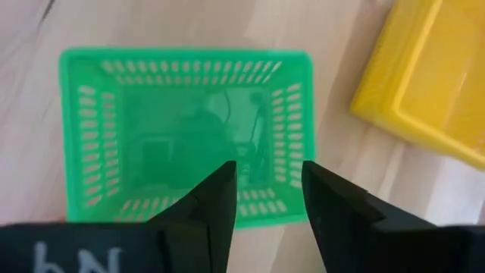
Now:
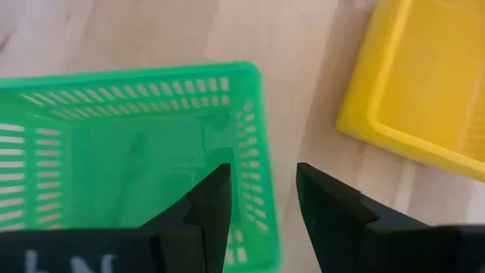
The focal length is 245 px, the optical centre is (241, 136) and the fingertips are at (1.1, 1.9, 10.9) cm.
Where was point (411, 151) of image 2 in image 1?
[414, 135]
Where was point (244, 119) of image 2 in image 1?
[287, 97]
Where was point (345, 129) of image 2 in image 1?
[360, 112]
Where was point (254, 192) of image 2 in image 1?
[291, 158]
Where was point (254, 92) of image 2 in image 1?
[305, 76]
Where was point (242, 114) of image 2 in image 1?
[283, 93]
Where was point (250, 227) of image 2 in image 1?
[282, 186]
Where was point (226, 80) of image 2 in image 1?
[275, 64]
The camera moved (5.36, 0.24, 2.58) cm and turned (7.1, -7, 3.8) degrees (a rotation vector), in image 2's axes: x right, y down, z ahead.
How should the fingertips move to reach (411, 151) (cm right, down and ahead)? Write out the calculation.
Match in image 1: (414, 135)
Lens distortion: small
Corrected for the turn = (414, 135) rotated by (-7.1, 7, -3.8) degrees = (465, 153)
Parallax in x = 465 - 411 = 54 px
Pixels from centre = 465 - 241 = 224 px
Depth = (focal length * move right - pixels from centre * move ahead) / parallax = (245 * 5.36 - 224 * 2.58) / 54 = (1313.2 - 577.92) / 54 = 735.28 / 54 = 13.6 cm
Right of the camera = (x - centre x) * depth / focal length = (411 - 241) * 13.6 / 245 = 9.4 cm
Down from the camera = (y - centre y) * depth / focal length = (151 - 136) * 13.6 / 245 = 0.8 cm
Offset = (right, down, depth) - fingertips = (9.4, 0.8, 13.6) - (1.1, 1.9, 10.9) = (8.3, -1.1, 2.7) cm
Between the fingers? no
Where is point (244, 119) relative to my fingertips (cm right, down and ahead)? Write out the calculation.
Match in image 1: (287, 97)
Lens distortion: small
Corrected for the turn = (287, 97) rotated by (-7.1, 7, -3.8) degrees = (316, 123)
Parallax in x = 316 - 244 = 72 px
Pixels from centre = 316 - 241 = 75 px
Depth = (focal length * move right - pixels from centre * move ahead) / parallax = (245 * 5.36 - 75 * 2.58) / 72 = (1313.2 - 193.5) / 72 = 1119.7 / 72 = 15.6 cm
Right of the camera = (x - centre x) * depth / focal length = (244 - 241) * 15.6 / 245 = 0.2 cm
Down from the camera = (y - centre y) * depth / focal length = (119 - 136) * 15.6 / 245 = -1.1 cm
Offset = (right, down, depth) - fingertips = (0.2, -1.1, 15.6) - (1.1, 1.9, 10.9) = (-0.9, -3.0, 4.7) cm
Between the fingers? no
